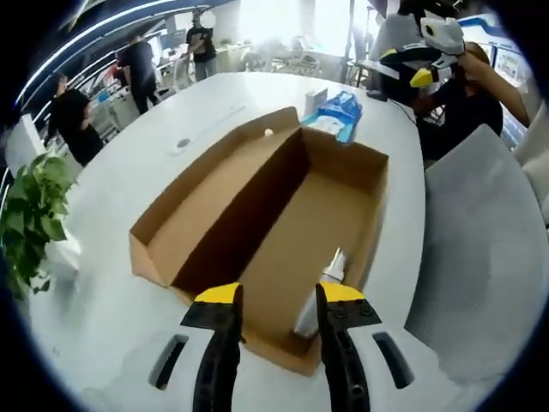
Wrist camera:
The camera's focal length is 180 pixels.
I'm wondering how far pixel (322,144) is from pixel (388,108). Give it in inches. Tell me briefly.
The distance separating pixel (388,108) and pixel (322,144) is roughly 20.2 in.

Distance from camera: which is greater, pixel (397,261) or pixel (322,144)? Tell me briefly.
For pixel (397,261) versus pixel (322,144), the deeper object is pixel (322,144).

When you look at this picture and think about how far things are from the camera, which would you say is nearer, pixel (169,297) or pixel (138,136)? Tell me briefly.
Of pixel (169,297) and pixel (138,136), the shallower in depth is pixel (169,297).

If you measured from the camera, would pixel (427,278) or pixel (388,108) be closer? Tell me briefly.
Pixel (427,278) and pixel (388,108) differ in depth, and the closer of them is pixel (427,278).

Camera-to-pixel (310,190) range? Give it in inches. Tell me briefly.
The estimated depth of pixel (310,190) from the camera is 12.1 in.

